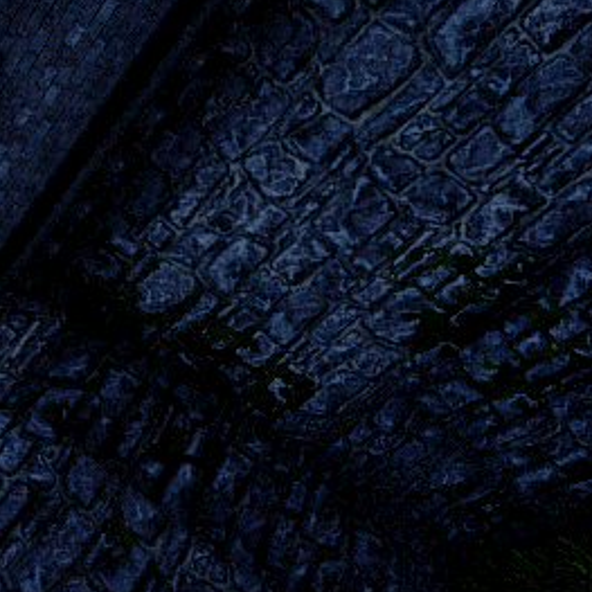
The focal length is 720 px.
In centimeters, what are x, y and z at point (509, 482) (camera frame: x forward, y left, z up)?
(1201, -355, -299)

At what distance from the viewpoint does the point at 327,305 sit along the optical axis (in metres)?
11.1

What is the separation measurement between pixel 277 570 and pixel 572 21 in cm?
874

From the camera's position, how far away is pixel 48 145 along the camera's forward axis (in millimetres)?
9714

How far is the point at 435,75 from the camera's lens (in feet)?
27.5

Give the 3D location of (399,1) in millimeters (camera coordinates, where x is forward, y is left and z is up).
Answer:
(7927, -1216, 3438)

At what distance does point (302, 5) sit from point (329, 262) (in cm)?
377

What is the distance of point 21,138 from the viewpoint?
974cm

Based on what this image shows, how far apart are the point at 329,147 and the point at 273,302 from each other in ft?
9.57

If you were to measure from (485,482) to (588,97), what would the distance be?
6.71 metres

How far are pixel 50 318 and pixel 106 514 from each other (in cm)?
356

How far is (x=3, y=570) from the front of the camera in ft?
31.2

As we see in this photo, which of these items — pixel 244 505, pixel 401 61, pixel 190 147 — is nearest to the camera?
pixel 401 61

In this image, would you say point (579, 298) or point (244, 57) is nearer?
point (244, 57)

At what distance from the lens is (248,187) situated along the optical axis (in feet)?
32.9

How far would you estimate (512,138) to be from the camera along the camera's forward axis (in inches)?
342

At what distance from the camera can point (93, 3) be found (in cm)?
829

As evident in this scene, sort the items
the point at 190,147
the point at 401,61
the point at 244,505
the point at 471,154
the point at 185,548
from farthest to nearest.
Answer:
the point at 244,505 → the point at 185,548 → the point at 190,147 → the point at 471,154 → the point at 401,61

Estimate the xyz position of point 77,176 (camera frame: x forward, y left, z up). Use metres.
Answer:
(10.12, 2.97, 1.70)

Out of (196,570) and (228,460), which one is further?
(228,460)

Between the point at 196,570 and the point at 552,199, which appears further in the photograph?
the point at 196,570

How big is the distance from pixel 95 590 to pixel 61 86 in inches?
245

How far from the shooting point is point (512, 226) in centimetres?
949
